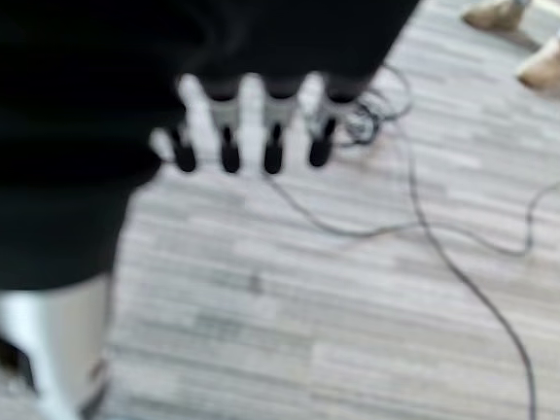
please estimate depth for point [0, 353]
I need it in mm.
77
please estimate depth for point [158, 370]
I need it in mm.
344
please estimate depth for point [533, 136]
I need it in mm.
671
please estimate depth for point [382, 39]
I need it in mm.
93
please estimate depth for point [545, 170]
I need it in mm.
621
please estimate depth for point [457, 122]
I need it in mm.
664
